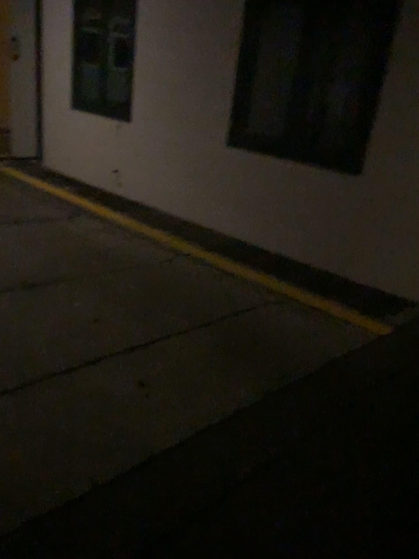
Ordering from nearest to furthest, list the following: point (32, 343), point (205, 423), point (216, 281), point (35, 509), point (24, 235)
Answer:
point (35, 509), point (205, 423), point (32, 343), point (216, 281), point (24, 235)

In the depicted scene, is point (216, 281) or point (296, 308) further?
point (216, 281)

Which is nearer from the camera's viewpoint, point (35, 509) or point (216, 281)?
point (35, 509)

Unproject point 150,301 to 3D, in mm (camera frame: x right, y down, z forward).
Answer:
(-410, 197, 3299)

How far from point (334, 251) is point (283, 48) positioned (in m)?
1.86

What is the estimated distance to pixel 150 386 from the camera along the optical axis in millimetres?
2283

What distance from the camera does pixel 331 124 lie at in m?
3.85

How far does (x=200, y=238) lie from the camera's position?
4.87 meters

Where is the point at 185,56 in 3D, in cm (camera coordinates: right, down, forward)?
(-24, -225, 486)

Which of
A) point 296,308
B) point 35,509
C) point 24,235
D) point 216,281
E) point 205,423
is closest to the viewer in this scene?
point 35,509

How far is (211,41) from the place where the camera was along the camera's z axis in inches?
184

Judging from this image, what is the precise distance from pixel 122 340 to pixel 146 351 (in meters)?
0.19

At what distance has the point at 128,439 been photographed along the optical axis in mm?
1900

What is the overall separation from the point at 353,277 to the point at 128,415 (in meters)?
2.60

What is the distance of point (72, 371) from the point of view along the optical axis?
2.35 metres

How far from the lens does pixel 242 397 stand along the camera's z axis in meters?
2.28

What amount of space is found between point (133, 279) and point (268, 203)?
5.28 feet

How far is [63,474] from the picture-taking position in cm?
170

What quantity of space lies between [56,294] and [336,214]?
2391 millimetres

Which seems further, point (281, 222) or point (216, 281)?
point (281, 222)

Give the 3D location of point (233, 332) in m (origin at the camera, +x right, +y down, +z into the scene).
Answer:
(0.16, 0.37, 2.96)

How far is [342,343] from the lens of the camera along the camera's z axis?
9.71ft

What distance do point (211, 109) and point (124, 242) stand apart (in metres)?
1.62
